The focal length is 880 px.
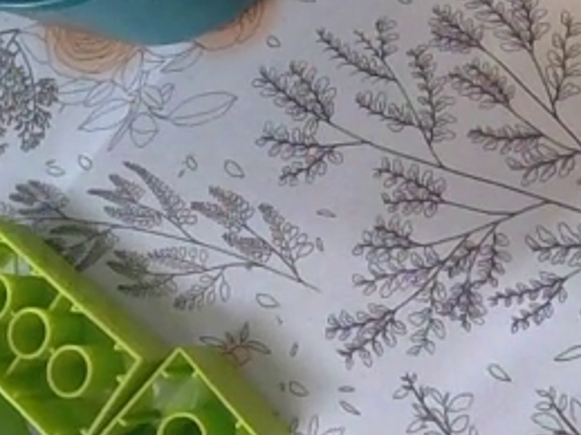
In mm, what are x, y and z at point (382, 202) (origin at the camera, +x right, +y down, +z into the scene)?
(23, -4, 223)

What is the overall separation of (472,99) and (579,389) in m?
0.074

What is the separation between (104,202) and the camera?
0.825 ft

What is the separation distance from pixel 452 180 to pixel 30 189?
0.125 metres

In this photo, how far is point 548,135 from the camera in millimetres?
211

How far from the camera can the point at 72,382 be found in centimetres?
22.6

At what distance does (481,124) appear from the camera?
217mm

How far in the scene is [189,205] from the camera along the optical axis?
24.2 centimetres

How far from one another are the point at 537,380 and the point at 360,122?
3.04 inches

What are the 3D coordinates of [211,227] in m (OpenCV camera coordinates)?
(-0.021, 0.002, 0.239)

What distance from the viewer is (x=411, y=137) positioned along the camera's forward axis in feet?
0.730

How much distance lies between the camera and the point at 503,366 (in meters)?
0.207

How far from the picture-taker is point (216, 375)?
0.212 m

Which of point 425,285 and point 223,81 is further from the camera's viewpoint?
point 223,81

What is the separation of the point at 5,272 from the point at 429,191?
0.113 metres

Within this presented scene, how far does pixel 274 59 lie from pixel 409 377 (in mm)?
92

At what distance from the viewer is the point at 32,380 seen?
0.758 ft

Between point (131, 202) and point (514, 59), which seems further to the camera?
point (131, 202)

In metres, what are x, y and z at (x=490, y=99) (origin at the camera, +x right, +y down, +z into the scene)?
(0.050, -0.029, 0.217)

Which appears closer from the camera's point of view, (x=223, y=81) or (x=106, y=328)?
(x=106, y=328)

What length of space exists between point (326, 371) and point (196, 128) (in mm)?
76
